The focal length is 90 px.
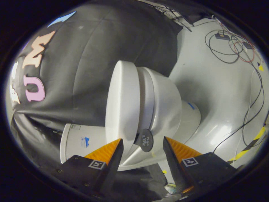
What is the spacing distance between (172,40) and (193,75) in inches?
15.70

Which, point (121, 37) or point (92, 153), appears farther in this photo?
point (121, 37)

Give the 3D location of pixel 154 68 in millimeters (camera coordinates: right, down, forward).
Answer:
(145, -287, 648)

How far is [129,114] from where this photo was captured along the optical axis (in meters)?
0.148

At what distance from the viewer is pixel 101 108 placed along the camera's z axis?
0.785 meters

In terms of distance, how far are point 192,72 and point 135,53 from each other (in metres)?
0.401

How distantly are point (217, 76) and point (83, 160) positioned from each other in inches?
22.83

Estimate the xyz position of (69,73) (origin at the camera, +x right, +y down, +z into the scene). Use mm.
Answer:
(-479, -227, 522)

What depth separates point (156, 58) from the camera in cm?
59.6

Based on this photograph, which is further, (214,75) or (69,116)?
(69,116)

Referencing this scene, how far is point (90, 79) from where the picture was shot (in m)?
0.600

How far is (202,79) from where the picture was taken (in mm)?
397

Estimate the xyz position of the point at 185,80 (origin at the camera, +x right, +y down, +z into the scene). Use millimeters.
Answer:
(327, -161, 519)

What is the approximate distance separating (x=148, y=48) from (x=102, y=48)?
308 millimetres

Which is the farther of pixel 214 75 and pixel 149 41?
pixel 149 41

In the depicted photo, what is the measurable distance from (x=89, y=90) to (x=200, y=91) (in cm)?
74.9

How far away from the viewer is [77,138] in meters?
0.411

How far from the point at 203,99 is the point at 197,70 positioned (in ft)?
0.697

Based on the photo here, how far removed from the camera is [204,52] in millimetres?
370

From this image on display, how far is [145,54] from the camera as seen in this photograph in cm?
56.7

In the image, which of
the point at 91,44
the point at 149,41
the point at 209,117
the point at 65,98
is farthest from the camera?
the point at 65,98

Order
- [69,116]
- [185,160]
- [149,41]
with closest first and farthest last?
[185,160]
[149,41]
[69,116]

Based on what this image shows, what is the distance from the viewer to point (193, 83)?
46.0 centimetres
